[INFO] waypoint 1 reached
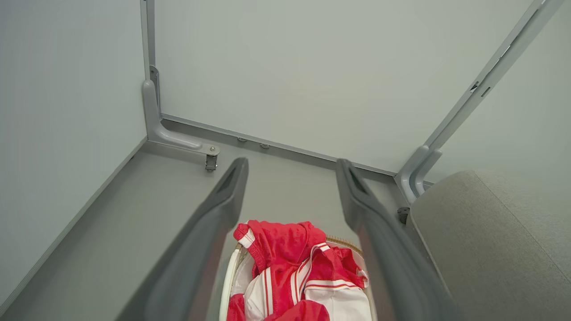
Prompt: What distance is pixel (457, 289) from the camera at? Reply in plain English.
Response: It's about 468 millimetres away.

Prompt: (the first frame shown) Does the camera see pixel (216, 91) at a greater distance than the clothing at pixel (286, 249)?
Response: Yes

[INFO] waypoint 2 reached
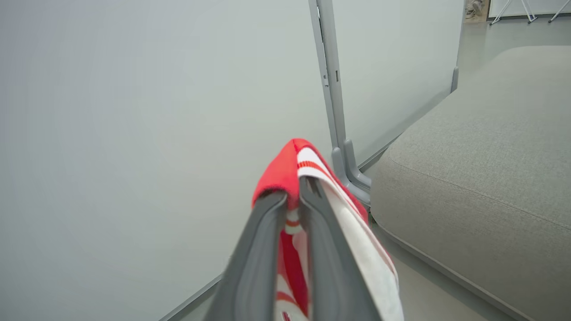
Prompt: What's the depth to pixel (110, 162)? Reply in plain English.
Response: 407 millimetres, roughly.

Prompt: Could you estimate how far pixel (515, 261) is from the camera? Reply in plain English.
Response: 351 millimetres, roughly.

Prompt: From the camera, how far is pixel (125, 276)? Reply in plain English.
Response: Close to 485 millimetres.

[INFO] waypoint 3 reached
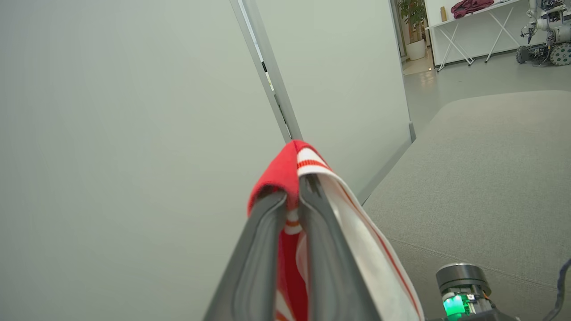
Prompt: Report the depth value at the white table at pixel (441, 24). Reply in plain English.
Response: Approximately 3233 millimetres.

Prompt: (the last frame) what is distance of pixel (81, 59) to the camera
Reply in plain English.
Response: That's 404 millimetres.

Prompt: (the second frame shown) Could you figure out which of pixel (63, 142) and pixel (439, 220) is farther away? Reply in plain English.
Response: Pixel (439, 220) is more distant.

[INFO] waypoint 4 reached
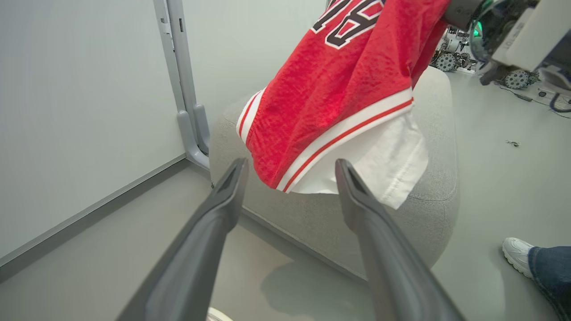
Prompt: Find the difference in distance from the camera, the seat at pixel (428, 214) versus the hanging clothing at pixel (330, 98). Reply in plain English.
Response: Close to 160 millimetres.

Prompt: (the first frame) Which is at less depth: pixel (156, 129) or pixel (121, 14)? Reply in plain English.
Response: Pixel (121, 14).

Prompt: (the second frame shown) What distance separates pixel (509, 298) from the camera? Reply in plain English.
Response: Roughly 387 millimetres from the viewpoint.

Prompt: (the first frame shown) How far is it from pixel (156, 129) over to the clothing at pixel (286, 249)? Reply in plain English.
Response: I get 487 millimetres.

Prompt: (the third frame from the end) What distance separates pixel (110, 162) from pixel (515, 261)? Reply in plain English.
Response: I'd say 756 millimetres.

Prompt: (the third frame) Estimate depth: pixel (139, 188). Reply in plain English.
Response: Roughly 492 millimetres.

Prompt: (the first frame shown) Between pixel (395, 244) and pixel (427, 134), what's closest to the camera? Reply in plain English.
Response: It's pixel (395, 244).

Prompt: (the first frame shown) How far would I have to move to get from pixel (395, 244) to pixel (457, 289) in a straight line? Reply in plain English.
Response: I get 607 millimetres.

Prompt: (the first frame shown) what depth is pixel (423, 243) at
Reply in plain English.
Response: Looks like 588 millimetres.

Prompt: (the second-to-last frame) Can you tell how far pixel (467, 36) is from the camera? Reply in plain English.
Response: Maybe 3123 millimetres.

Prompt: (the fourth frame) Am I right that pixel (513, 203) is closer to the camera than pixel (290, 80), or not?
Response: No

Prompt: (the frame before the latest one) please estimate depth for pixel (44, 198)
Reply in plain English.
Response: The depth is 382 millimetres.

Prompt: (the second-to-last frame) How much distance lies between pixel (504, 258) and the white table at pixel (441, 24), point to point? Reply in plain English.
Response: It comes to 4095 millimetres.

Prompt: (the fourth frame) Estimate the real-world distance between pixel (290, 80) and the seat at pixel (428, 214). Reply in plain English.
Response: ~317 millimetres

